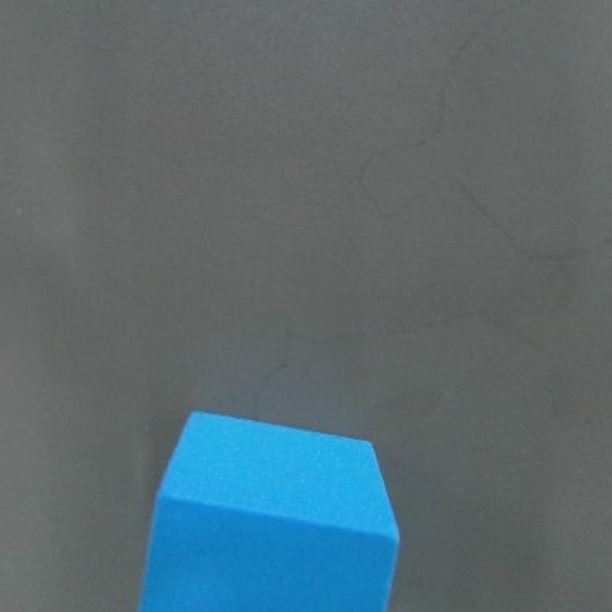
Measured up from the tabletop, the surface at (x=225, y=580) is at 2.2 in.
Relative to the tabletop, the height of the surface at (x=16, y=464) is 0.0 in.
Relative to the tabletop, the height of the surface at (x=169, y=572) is 2.2 in.
